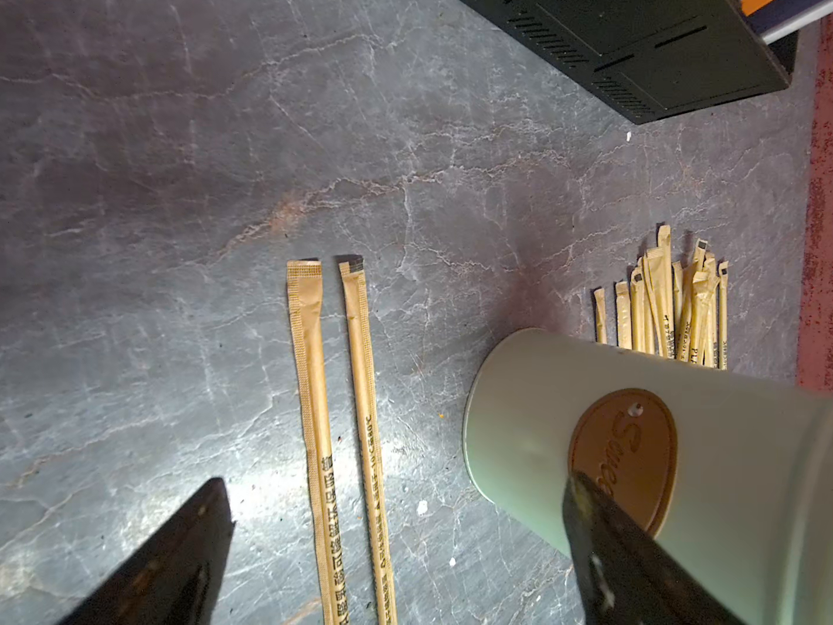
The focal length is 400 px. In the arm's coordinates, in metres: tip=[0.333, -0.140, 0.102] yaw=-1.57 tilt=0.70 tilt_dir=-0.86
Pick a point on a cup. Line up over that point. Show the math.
Cup: pixel (750, 470)
Where the gripper would land: (285, 388)
Error right in the picture ≈ 0.115 m
Error up in the picture ≈ -0.013 m
Picture right, in the arm's axes = (cos(yaw), sin(yaw)) = (cos(-1.57), sin(-1.57)) = (0.001, -1.000)
Picture up, in the arm's axes = (-sin(yaw), cos(yaw)) = (1.000, 0.001)
Move = error right × picture right + error up × picture up = 0.115 × (0.001, -1.000) + (-0.013) × (1.000, 0.001) = (-0.013, -0.115) m
New position = tip + move = (0.333, -0.140) + (-0.013, -0.115) = (0.320, -0.255) m
Length of the move = √((-0.013)² + (-0.115)²) = 0.116 m
Lined up already (within 0.02 m)? 0.116 ≥ 0.02, so no
